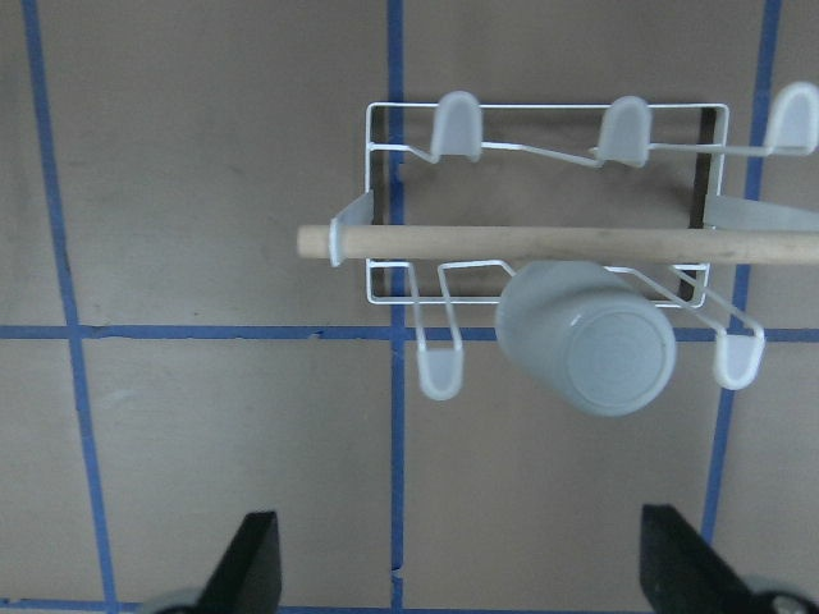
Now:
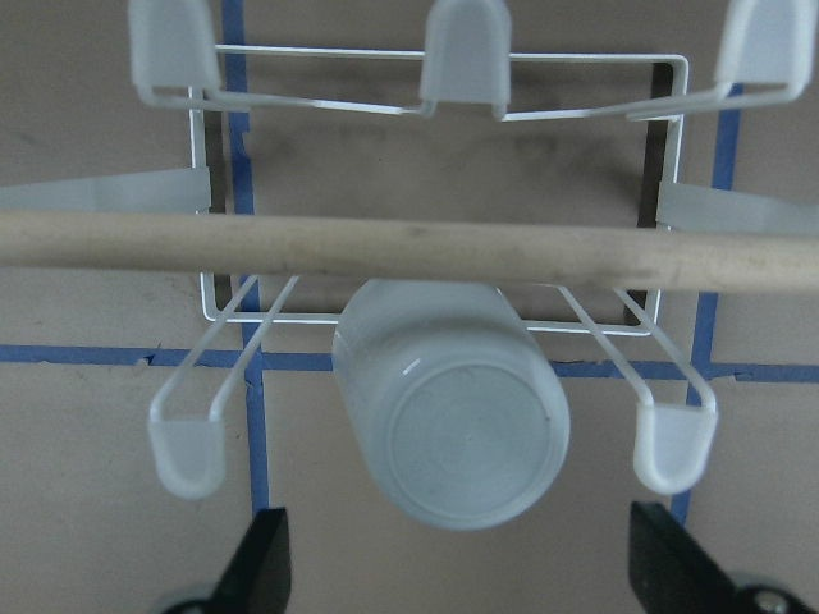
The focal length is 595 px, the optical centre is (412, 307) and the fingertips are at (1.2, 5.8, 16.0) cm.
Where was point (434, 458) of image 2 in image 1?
[595, 369]
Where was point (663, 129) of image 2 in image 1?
[708, 156]
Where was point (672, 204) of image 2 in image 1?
[717, 210]
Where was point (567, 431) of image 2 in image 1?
[674, 353]
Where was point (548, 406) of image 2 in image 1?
[664, 337]
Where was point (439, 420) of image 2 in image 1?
[598, 346]
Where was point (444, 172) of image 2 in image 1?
[547, 190]
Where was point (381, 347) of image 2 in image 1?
[556, 305]
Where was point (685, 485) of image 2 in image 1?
[744, 383]
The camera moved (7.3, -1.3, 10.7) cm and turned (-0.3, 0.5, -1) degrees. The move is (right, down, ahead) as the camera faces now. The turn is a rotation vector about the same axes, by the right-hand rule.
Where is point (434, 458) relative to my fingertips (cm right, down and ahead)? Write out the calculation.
Match in image 1: (595, 369)
Lens distortion: small
With the camera's turn undone = (595, 369) rotated by (0.3, -0.5, 1) degrees = (588, 369)
Parallax in x = 588 - 434 = 154 px
Pixels from centre = 588 - 412 = 176 px
Depth = (focal length · move right - pixels from centre · move ahead) / parallax = (595 · 7.3 - 176 · 10.7) / 154 = (4343.5 - 1883.2) / 154 = 2460.3 / 154 = 16.0 cm
Right of the camera = (x - centre x) · depth / focal length = (434 - 412) · 16.0 / 595 = 0.6 cm
Down from the camera = (y - centre y) · depth / focal length = (458 - 307) · 16.0 / 595 = 4.1 cm
From the fingertips = (right, down, depth) - fingertips = (0.6, 4.1, 16.0) - (1.2, 5.8, 16.0) = (-0.6, -1.7, 0.0) cm
Between the fingers? maybe
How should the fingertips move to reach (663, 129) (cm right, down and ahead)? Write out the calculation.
Match in image 1: (708, 156)
Lens distortion: small
With the camera's turn undone = (708, 156) rotated by (0.3, -0.5, 1) degrees = (705, 158)
Parallax in x = 705 - 663 = 42 px
Pixels from centre = 705 - 412 = 293 px
Depth = (focal length · move right - pixels from centre · move ahead) / parallax = (595 · 7.3 - 293 · 10.7) / 42 = (4343.5 - 3135.1) / 42 = 1208.4 / 42 = 28.8 cm
Right of the camera = (x - centre x) · depth / focal length = (663 - 412) · 28.8 / 595 = 12.1 cm
Down from the camera = (y - centre y) · depth / focal length = (129 - 307) · 28.8 / 595 = -8.6 cm
From the fingertips = (right, down, depth) - fingertips = (12.1, -8.6, 28.8) - (1.2, 5.8, 16.0) = (10.9, -14.4, 12.8) cm
Between the fingers? no
